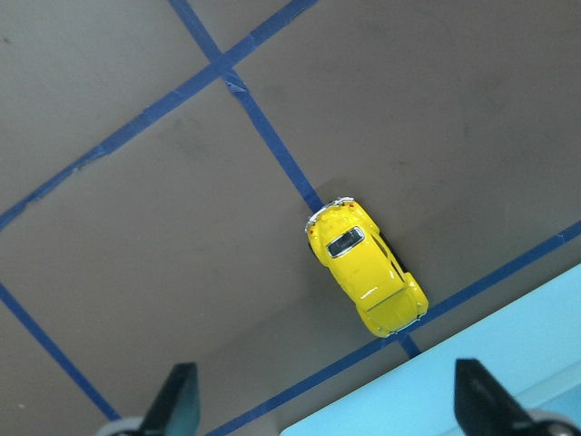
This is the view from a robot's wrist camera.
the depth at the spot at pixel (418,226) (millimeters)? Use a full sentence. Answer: The estimated depth of the spot at pixel (418,226) from the camera is 309 mm.
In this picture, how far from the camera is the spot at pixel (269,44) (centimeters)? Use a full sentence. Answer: The spot at pixel (269,44) appears at a camera distance of 27.8 cm.
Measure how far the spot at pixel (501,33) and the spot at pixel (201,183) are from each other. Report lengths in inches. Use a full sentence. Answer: From the spot at pixel (501,33) to the spot at pixel (201,183) it is 8.8 in.
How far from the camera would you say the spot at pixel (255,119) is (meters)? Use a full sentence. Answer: The depth of the spot at pixel (255,119) is 0.291 m.
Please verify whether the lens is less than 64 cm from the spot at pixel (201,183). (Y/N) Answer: Y
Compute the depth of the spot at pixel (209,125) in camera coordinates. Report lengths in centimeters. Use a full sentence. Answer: The camera sees the spot at pixel (209,125) at a depth of 29.2 cm.
